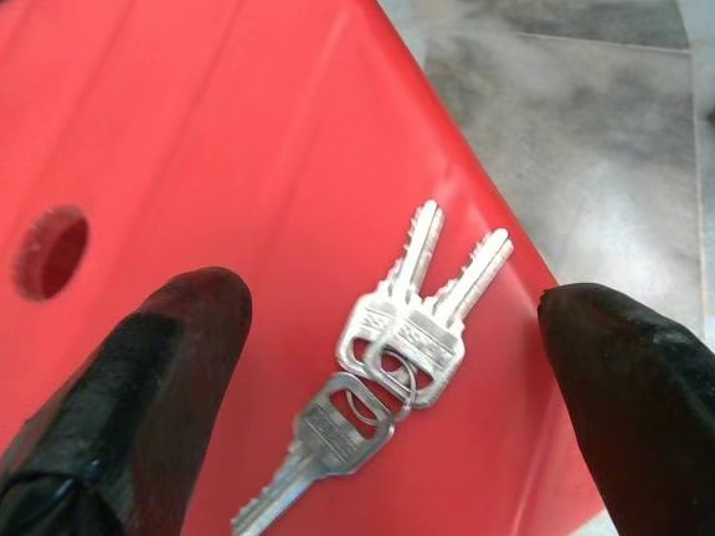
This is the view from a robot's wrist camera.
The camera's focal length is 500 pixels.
### From the camera's point of view, which is nearer: the red plastic stool near (185, 123) or point (678, 287)? Answer in JSON.
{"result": "red plastic stool near (185, 123)"}

### What is the depth value of point (706, 196) in inches? Answer in JSON.
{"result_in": 20.9}

### Give me the range from the camera to point (396, 419). Measure in inches. Answer in JSON.
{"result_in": 4.1}

### Which is nearer to the camera, would you say: point (287, 289) or point (584, 325)? Answer in JSON.
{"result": "point (584, 325)"}

### Let me know the depth of point (191, 14). Measure in inches. Answer in JSON.
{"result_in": 6.5}

